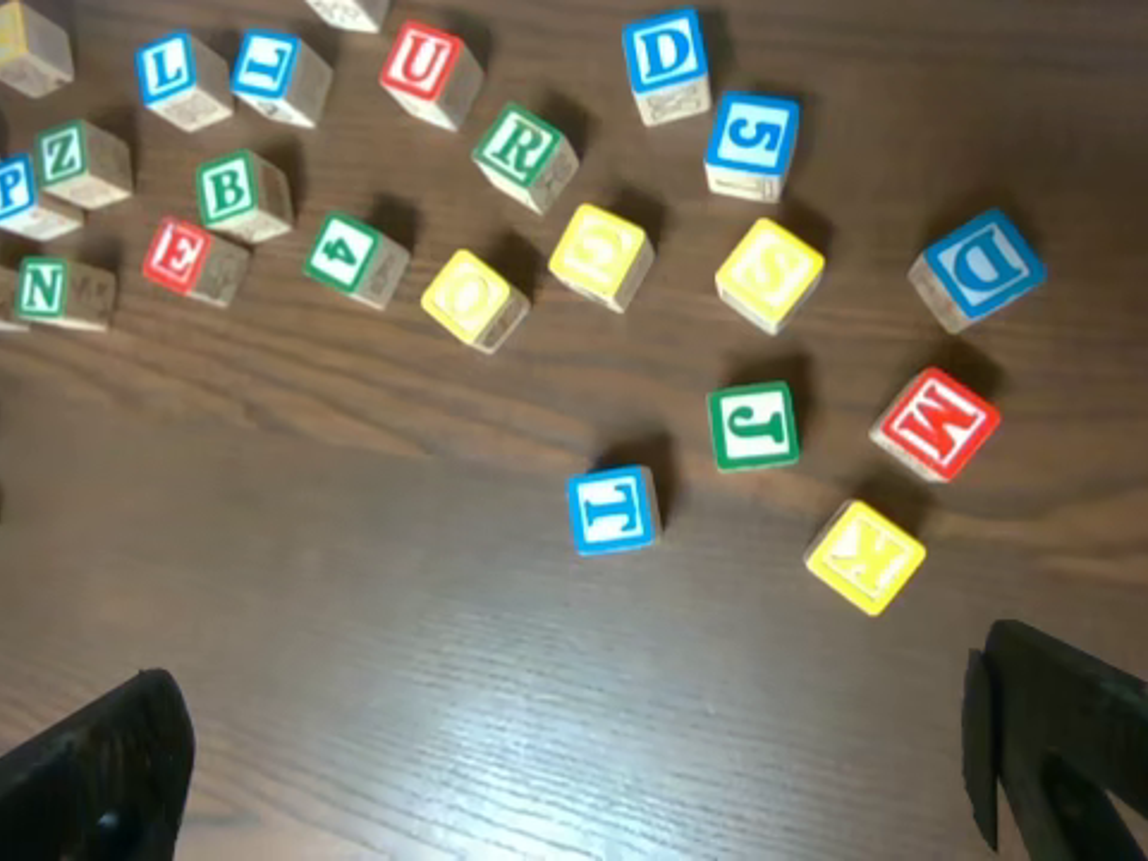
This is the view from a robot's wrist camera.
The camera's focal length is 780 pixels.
[request] With x growing to the right, is centre_x minus the yellow block seen at [773, 266]'s x less than zero?
[reply] yes
[request] Which way should the wrist camera pan, right or left, to push the green-R wooden cube seen at [359, 261] out of the image soonest?
[reply] right
[request] Is it accurate to tell a viewer of this photo that the green-R wooden cube seen at [359, 261] sits on the right side of the blue-lettered cube seen at [976, 271]?
[reply] no
[request] Moving the yellow block seen at [773, 266] away from the photo's centre by pushing: which side is the pusher on, left or right?
[reply] left
